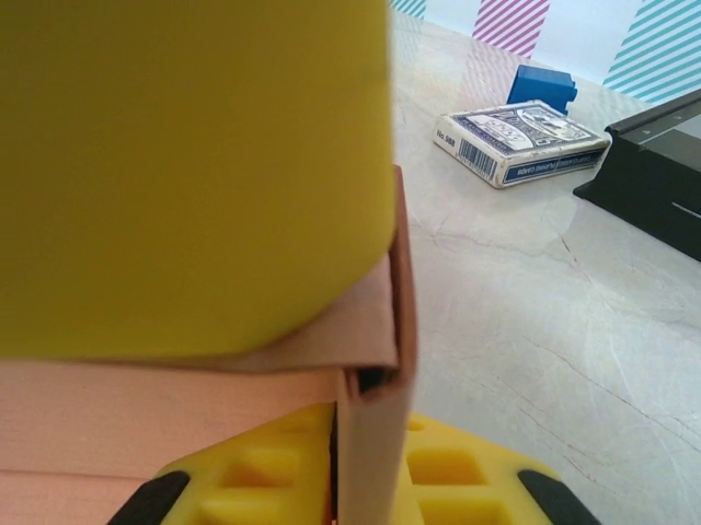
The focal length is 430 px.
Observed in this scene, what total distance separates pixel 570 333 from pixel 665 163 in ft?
0.356

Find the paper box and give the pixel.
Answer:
[374,436]

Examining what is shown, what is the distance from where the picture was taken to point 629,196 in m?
0.230

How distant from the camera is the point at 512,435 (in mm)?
139

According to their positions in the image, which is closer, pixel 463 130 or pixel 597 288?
pixel 597 288

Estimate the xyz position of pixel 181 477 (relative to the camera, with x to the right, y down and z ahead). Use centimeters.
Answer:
(-2.4, 3.1, 6.1)

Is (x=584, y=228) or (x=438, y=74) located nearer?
(x=584, y=228)

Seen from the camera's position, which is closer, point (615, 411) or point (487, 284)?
point (615, 411)

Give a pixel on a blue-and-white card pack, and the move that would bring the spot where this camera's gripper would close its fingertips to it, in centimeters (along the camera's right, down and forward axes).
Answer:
(521,139), offset (10.5, -11.1, 16.6)

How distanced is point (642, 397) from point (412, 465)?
0.130 metres

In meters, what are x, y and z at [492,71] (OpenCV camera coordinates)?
(0.141, -0.185, 0.411)

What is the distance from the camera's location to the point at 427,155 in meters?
0.275

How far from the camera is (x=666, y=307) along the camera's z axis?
0.189 m

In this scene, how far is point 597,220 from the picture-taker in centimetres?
23.6

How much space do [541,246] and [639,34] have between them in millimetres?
324

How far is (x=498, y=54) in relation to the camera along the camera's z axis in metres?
0.455

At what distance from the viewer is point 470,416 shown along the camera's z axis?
0.143 metres

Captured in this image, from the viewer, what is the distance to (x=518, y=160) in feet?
0.794

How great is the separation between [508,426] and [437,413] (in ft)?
0.078
